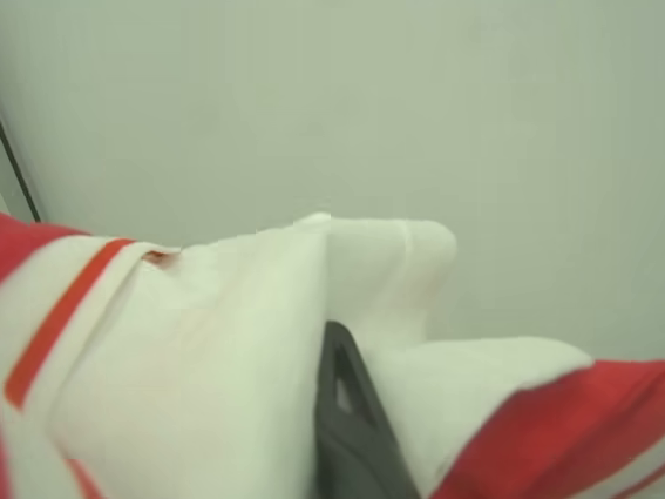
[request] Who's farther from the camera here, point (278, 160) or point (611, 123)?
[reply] point (278, 160)
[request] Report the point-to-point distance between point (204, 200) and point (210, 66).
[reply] 6.1 inches
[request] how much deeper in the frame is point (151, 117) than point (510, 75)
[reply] 8.5 inches
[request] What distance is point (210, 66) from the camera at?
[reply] 23.4 inches
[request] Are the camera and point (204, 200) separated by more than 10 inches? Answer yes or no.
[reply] yes
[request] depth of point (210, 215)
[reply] 27.1 inches
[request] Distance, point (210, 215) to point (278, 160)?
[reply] 5.3 inches
